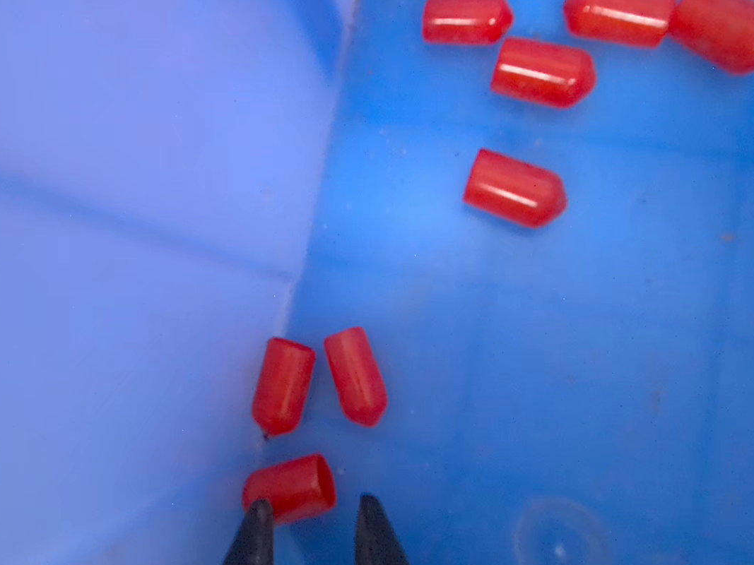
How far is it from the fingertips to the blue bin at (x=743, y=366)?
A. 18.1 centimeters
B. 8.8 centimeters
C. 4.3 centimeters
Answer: B
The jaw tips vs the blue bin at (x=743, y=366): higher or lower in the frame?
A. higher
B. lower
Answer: B
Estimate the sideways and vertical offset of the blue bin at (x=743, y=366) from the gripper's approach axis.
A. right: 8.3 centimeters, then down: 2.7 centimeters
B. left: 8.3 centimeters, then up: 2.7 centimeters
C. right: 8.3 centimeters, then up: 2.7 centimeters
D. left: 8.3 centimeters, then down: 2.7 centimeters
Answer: C
